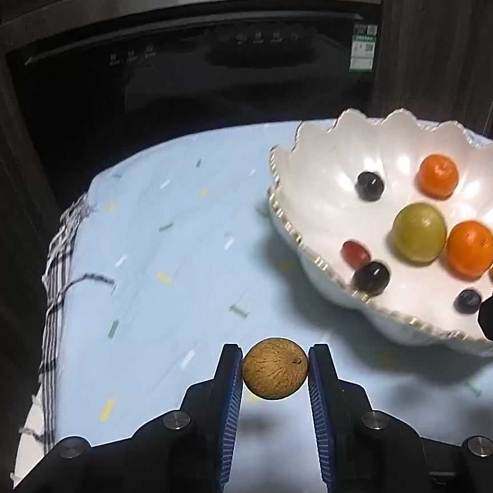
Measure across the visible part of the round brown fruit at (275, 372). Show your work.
True span ≈ 2.1 cm
Endpoints: (275, 337), (275, 400)
Apparent span = 400 - 337 = 63 px
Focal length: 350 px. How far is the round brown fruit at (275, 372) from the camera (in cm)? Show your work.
Depth = focal length × true span / apparent span = 350 × 2.1 / 63 = 11.7 cm
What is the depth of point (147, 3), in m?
0.357
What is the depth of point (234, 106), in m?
0.520
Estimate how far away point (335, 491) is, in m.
0.067
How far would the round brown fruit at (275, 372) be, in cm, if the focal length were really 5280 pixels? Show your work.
Depth = focal length × true span / apparent span = 5280 × 2.1 / 63 = 176.0 cm
